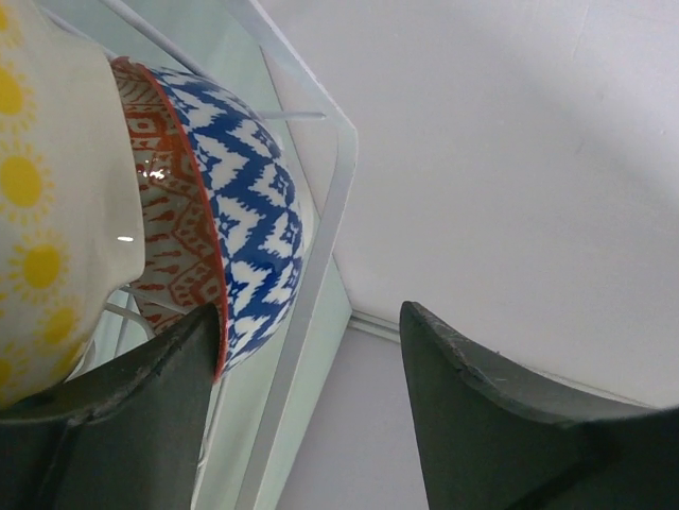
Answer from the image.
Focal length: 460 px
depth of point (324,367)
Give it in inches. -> 28.9 in
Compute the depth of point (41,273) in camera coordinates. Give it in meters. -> 0.064 m
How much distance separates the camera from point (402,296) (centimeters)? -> 67.7 cm
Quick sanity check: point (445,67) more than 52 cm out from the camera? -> no
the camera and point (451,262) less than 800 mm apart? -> yes
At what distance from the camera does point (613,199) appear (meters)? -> 0.337 m
